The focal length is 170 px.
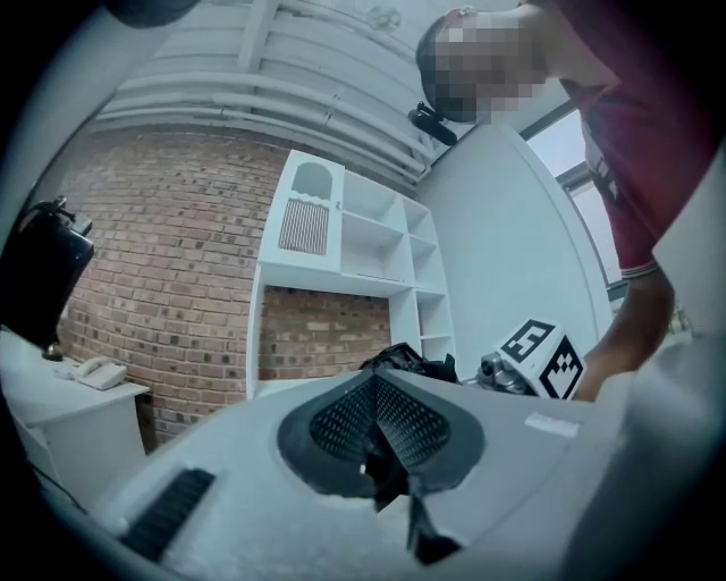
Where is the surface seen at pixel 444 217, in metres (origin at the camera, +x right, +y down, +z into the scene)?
(0.732, -0.669, 1.472)

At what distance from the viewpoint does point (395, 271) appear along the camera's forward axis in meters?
1.001

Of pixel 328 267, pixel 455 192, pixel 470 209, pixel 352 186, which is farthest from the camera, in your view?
pixel 455 192

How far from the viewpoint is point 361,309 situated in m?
1.019

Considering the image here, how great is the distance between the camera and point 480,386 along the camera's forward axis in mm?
165

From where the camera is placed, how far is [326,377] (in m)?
0.807

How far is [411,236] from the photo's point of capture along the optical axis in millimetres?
987

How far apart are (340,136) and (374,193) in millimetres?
731

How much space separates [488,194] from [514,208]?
264 mm

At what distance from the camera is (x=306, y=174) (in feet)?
2.471

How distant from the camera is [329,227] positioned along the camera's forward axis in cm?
69.0

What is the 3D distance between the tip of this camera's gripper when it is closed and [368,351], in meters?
0.912

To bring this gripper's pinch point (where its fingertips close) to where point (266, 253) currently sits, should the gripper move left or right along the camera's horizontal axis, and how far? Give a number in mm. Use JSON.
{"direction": "left", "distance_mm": 353}

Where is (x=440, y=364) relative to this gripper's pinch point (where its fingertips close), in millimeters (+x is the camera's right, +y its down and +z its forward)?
(66, 24, 45)

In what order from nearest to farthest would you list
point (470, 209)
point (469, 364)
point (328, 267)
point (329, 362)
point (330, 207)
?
point (328, 267)
point (330, 207)
point (329, 362)
point (469, 364)
point (470, 209)

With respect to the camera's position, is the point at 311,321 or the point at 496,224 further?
the point at 496,224

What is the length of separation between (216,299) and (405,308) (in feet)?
3.127

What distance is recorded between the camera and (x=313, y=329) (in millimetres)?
849

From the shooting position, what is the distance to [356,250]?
41.01 inches

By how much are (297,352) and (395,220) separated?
95.8cm

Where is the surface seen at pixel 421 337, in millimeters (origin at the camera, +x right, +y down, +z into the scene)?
(267, 243, 794)

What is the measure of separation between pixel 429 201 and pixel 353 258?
4.025ft

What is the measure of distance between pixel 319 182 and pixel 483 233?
47.24 inches

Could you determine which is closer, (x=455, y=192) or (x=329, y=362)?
(x=329, y=362)

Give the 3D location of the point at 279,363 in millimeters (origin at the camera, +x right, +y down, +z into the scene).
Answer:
(-411, 359, 720)

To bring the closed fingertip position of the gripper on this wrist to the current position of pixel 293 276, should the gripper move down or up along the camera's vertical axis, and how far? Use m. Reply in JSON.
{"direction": "up", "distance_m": 0.101}

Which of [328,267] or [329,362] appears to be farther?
[329,362]
